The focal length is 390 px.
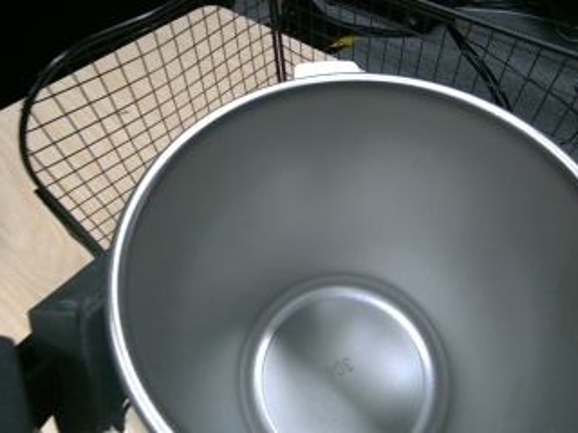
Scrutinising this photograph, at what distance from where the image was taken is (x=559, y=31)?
1.468 metres

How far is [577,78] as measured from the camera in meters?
1.350

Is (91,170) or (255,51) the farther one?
(255,51)

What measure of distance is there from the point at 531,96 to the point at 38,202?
4.777ft

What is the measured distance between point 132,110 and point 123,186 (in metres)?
0.110

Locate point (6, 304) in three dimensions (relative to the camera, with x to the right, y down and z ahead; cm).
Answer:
(-21.2, 6.6, 30.9)

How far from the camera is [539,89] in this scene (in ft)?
4.297

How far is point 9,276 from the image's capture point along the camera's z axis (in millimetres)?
323

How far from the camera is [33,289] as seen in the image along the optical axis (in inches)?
12.39

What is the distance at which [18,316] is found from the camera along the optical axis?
302 millimetres

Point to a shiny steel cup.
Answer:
[378,262]

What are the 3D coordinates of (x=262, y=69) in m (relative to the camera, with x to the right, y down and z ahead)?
(-0.030, -0.172, 0.462)

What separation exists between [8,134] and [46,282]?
0.665 feet

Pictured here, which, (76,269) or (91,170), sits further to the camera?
(91,170)

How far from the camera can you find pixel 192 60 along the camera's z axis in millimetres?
485

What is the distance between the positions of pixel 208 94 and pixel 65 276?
234mm

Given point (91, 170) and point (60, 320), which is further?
point (91, 170)

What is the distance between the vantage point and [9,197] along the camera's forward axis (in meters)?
0.373
